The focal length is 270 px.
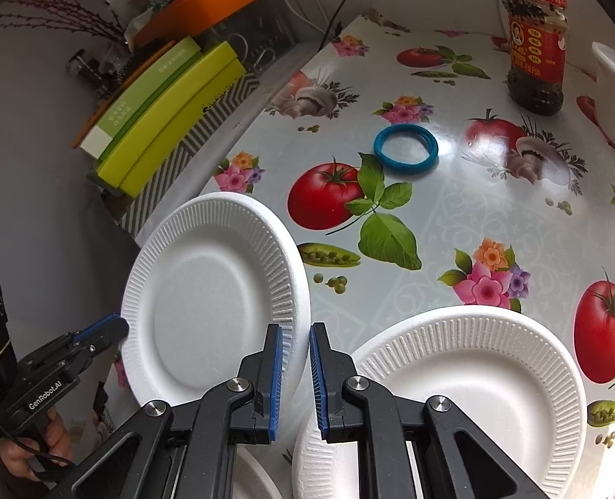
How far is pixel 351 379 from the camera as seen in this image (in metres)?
0.079

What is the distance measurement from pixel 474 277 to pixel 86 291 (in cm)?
118.4

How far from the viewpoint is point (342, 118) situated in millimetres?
254

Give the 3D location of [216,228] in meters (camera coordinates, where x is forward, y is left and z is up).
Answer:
(0.180, 0.064, 0.015)

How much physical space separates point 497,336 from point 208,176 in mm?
358

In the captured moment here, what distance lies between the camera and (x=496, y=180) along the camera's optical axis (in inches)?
6.29

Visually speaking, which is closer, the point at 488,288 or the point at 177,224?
the point at 488,288

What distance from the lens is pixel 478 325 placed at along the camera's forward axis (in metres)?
0.119

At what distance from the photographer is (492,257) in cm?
14.1

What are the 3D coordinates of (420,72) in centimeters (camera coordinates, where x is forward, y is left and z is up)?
(24.5, -13.6, 20.9)

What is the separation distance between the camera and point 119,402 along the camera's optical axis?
21.6 centimetres

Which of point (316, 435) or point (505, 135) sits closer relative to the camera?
point (316, 435)

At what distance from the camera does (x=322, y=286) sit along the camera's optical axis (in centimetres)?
18.3

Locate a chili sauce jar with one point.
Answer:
[536,45]

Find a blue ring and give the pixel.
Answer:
(405, 147)

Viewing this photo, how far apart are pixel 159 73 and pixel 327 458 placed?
481 millimetres

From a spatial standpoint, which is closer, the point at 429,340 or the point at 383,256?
the point at 429,340

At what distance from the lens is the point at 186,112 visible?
32.3 cm

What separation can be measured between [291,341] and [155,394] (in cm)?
12.0
